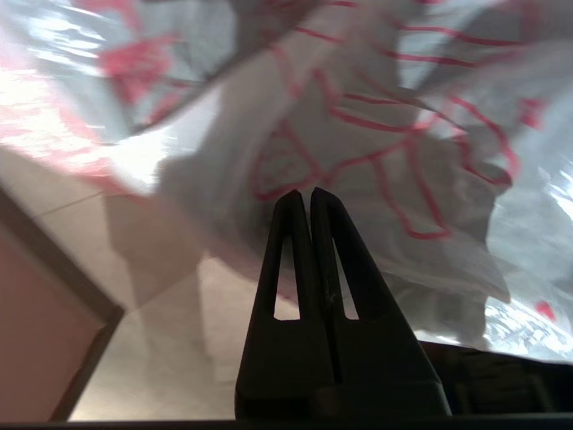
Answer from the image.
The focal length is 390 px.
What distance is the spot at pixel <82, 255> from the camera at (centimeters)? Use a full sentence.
The camera is separated from the spot at pixel <82, 255> by 53.4 cm.

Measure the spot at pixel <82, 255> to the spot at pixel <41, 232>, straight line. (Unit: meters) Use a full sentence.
The actual distance between the spot at pixel <82, 255> and the spot at pixel <41, 232> is close to 0.061 m.

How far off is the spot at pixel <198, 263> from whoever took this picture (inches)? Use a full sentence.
In camera coordinates, the spot at pixel <198, 263> has a depth of 21.6 in.

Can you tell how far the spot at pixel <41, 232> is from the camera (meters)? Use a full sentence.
The estimated depth of the spot at pixel <41, 232> from the camera is 0.501 m.

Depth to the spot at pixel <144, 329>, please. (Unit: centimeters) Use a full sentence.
The spot at pixel <144, 329> is at a depth of 63.9 cm.

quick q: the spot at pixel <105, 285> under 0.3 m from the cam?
no

